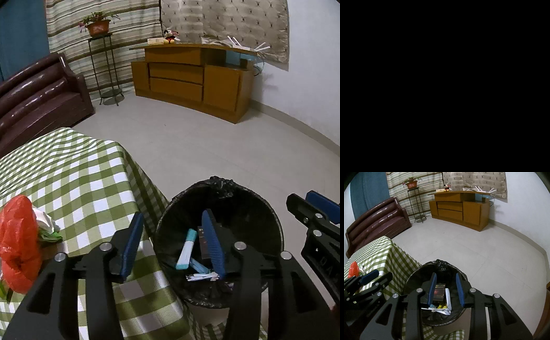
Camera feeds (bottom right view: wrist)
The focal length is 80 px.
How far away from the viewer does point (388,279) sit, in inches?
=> Approximately 4.1 in.
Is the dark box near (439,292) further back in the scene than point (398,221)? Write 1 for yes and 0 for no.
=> 0
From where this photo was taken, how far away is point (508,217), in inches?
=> Approximately 39.3 in.
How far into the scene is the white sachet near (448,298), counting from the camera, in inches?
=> Approximately 9.6 in.
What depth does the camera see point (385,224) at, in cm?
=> Approximately 136.2 cm.
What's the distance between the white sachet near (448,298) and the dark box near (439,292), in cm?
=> Approximately 4.6 cm.
